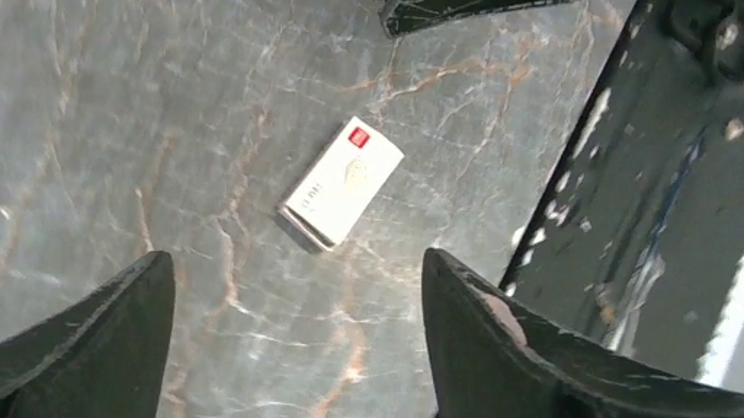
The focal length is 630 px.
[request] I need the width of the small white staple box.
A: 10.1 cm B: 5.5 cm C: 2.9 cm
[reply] C
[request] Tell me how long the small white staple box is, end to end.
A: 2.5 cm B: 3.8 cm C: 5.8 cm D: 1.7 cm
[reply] C
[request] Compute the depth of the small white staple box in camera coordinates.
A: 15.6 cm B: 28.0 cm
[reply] B
